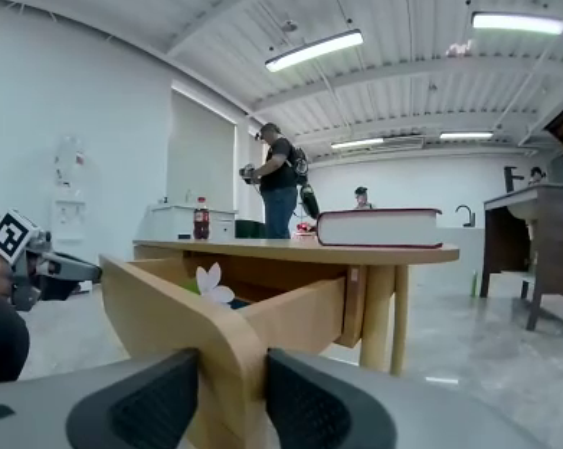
Input: Is the spot at pixel (147, 135) further back in the scene than the spot at pixel (56, 340)? Answer yes or no.
Output: yes
Input: Pick the farther one: the spot at pixel (284, 81) or the spot at pixel (431, 315).
Output: The farther one is the spot at pixel (284, 81).
Input: Check whether the distance from the camera to the spot at pixel (367, 150) exceeds 9 m. Answer yes or no.
Output: no
Input: What's the camera depth reading for the spot at pixel (357, 317)?
Output: I'd estimate 0.26 m.
Input: From where this photo was taken, how far away is the spot at pixel (303, 48)?
Output: The camera is 2.21 m from the spot at pixel (303, 48).
